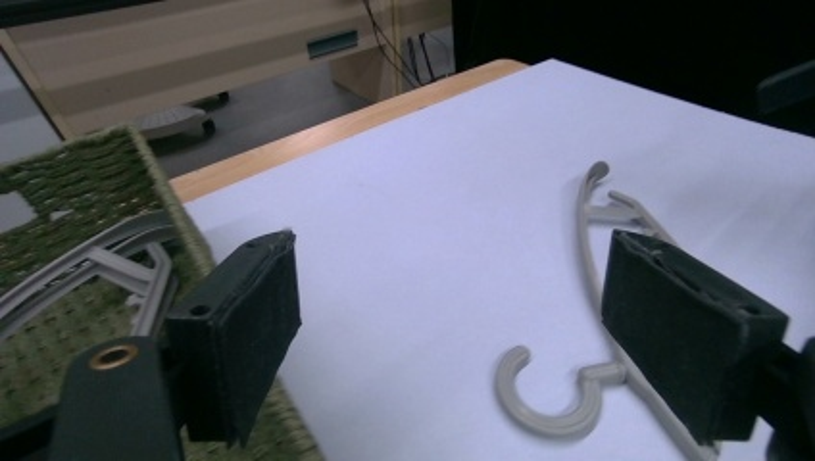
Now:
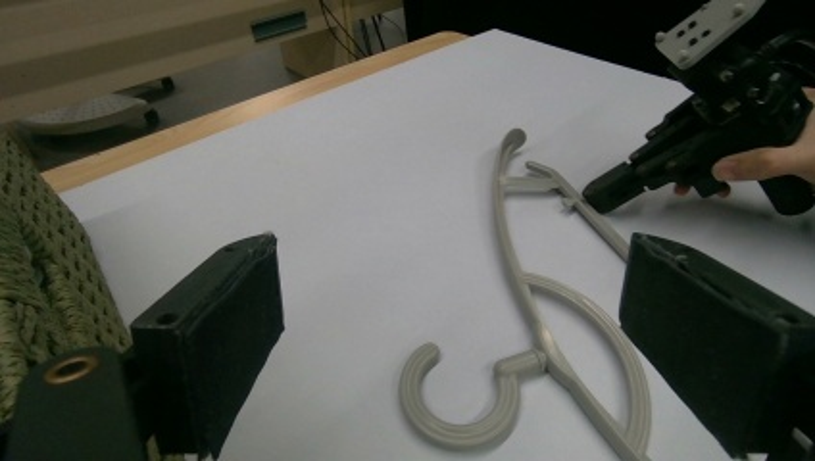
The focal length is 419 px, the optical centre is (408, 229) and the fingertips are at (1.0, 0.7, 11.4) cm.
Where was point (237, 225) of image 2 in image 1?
[336, 241]
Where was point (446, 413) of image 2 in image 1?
[537, 406]
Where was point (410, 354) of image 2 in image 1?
[504, 354]
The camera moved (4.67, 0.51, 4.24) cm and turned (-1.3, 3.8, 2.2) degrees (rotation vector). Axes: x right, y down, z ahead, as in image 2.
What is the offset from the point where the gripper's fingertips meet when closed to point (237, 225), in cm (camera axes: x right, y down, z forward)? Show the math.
Same point in image 1: (336, 241)
Lens distortion: small
With the camera's turn undone = (336, 241) rotated by (1.3, -3.8, -2.2) degrees = (307, 235)
Shift in x = 307 - 237 = 70 px
Pixels from centre = 307 - 408 = -101 px
Depth = (focal length × move right - pixels from centre × move ahead) / shift = (419 × 4.67 - (-101) × 4.24) / 70 = (1956.73 - (-428.24)) / 70 = 2384.97 / 70 = 34.1 cm
Right of the camera = (x - centre x) × depth / focal length = (237 - 408) × 34.1 / 419 = -13.9 cm
Down from the camera = (y - centre y) × depth / focal length = (225 - 229) × 34.1 / 419 = -0.3 cm
Offset = (right, down, depth) - fingertips = (-13.9, -0.3, 34.1) - (1.0, 0.7, 11.4) = (-14.9, -1.0, 22.7) cm
Would closing now pinch that exact spot? no
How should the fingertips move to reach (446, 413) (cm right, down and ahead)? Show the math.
Same point in image 1: (537, 406)
Lens distortion: small
With the camera's turn undone = (537, 406) rotated by (1.3, -3.8, -2.2) degrees = (512, 387)
Shift in x = 512 - 446 = 66 px
Pixels from centre = 512 - 408 = 104 px
Depth = (focal length × move right - pixels from centre × move ahead) / shift = (419 × 4.67 - 104 × 4.24) / 66 = (1956.73 - 440.96) / 66 = 1515.77 / 66 = 23.0 cm
Right of the camera = (x - centre x) × depth / focal length = (446 - 408) × 23.0 / 419 = 2.1 cm
Down from the camera = (y - centre y) × depth / focal length = (413 - 229) × 23.0 / 419 = 10.1 cm
Offset = (right, down, depth) - fingertips = (2.1, 10.1, 23.0) - (1.0, 0.7, 11.4) = (1.1, 9.4, 11.6) cm
Would closing now pinch that exact spot? no
